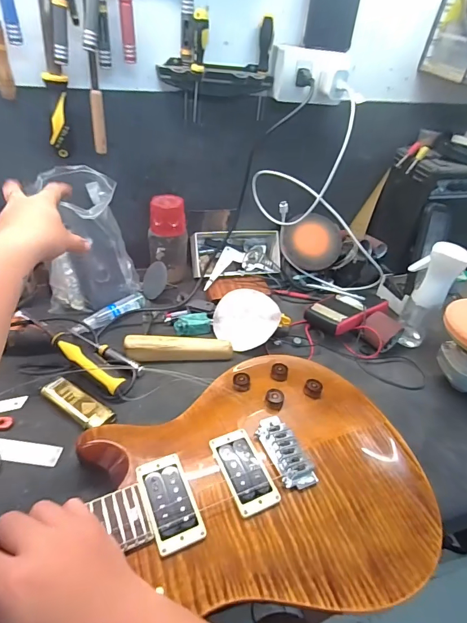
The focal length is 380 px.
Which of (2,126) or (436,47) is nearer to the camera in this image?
(2,126)

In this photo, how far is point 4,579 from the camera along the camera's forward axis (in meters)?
0.269

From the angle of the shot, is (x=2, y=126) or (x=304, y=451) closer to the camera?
(x=304, y=451)

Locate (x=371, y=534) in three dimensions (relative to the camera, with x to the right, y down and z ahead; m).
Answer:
(0.145, 0.233, 0.394)

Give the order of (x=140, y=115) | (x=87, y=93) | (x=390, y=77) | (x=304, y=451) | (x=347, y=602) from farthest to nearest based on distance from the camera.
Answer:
(x=390, y=77) → (x=140, y=115) → (x=87, y=93) → (x=304, y=451) → (x=347, y=602)

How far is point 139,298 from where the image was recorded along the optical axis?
2.269ft

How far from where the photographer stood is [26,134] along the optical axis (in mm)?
579

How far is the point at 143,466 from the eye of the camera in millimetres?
408

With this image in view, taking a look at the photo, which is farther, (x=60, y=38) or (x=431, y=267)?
(x=431, y=267)

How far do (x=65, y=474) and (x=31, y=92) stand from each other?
0.526 meters

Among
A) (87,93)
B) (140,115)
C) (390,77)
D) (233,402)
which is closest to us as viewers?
(233,402)

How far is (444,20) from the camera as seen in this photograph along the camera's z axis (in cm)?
65.7

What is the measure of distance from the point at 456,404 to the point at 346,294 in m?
0.259

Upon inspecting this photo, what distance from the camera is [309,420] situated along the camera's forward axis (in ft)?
1.609

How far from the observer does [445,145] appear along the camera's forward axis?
2.307 ft

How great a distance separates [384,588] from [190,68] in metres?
0.704

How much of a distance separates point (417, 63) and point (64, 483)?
89.0 centimetres

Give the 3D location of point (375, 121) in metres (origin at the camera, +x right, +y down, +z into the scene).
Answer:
(0.294, -0.394, 0.783)

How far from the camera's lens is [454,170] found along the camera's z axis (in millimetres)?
689

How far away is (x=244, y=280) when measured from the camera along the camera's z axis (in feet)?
2.467

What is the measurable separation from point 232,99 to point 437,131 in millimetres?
420

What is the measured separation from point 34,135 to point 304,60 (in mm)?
442

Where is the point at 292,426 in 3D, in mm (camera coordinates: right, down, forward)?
(75, 147, 480)
